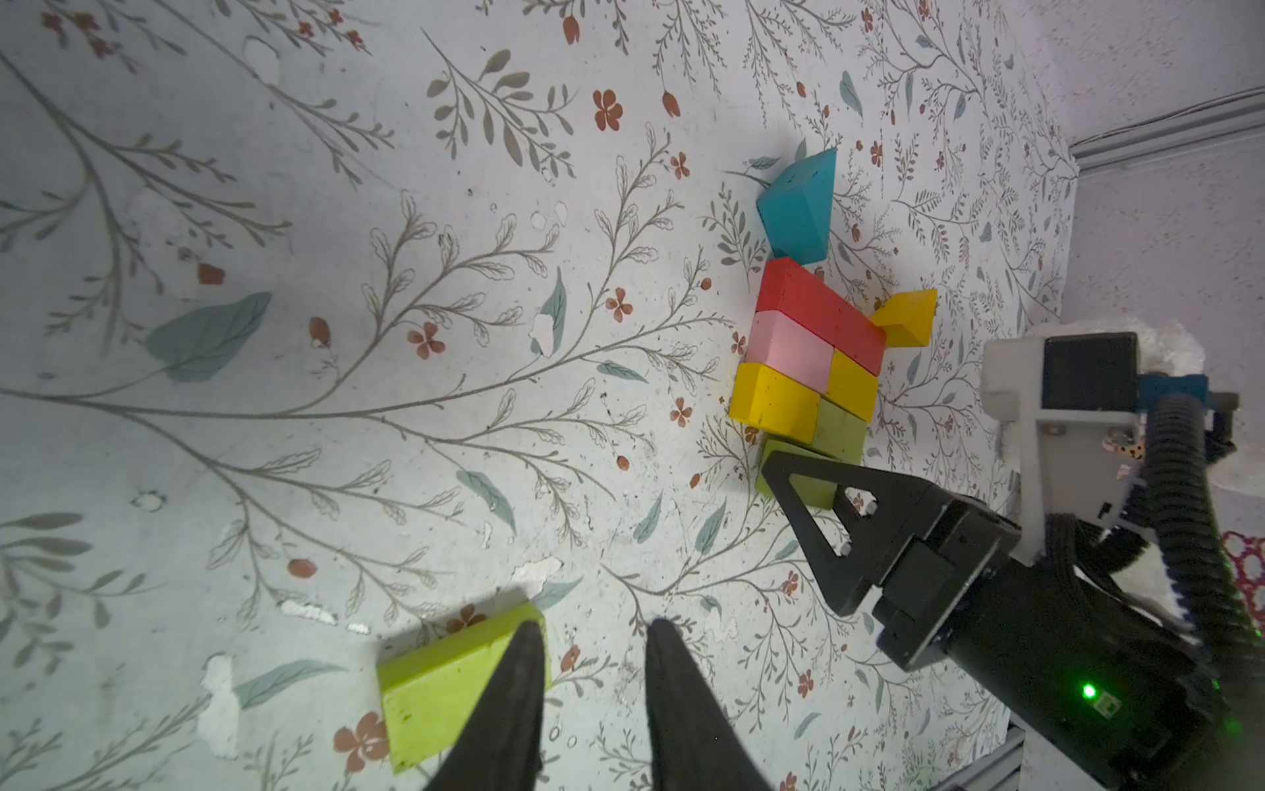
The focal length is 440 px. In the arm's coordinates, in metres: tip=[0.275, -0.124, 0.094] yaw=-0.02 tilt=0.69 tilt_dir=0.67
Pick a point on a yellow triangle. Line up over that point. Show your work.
Yellow triangle: at (907, 318)
Going straight down, the gripper lands at: (476, 521)
Gap right in the picture ~ 0.287 m
Gap up in the picture ~ 0.086 m
Picture right, in the arm's axes = (cos(yaw), sin(yaw)) = (cos(-0.02), sin(-0.02)) = (1.000, -0.020)
Picture up, in the arm's axes = (-sin(yaw), cos(yaw)) = (0.020, 1.000)
Move = gap right * picture right + gap up * picture up = 0.287 * (1.000, -0.020) + 0.086 * (0.020, 1.000) = (0.289, 0.080) m
New position = tip + move = (0.275, -0.124) + (0.289, 0.080) = (0.564, -0.044) m
Length of the move = sqrt(0.289**2 + 0.080**2) = 0.300 m
Lined up to begin with (within 0.02 m)? 0.300 >= 0.02, so no
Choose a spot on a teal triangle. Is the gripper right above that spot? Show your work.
Teal triangle: at (796, 205)
Going straight down, the gripper lands at: (476, 521)
Gap right in the picture ~ 0.165 m
Gap up in the picture ~ 0.135 m
Picture right, in the arm's axes = (cos(yaw), sin(yaw)) = (cos(-0.02), sin(-0.02)) = (1.000, -0.020)
Picture up, in the arm's axes = (-sin(yaw), cos(yaw)) = (0.020, 1.000)
Move = gap right * picture right + gap up * picture up = 0.165 * (1.000, -0.020) + 0.135 * (0.020, 1.000) = (0.168, 0.132) m
New position = tip + move = (0.275, -0.124) + (0.168, 0.132) = (0.443, 0.008) m
Length of the move = sqrt(0.168**2 + 0.132**2) = 0.214 m
Lined up (within 0.02 m)? 0.214 >= 0.02, so no
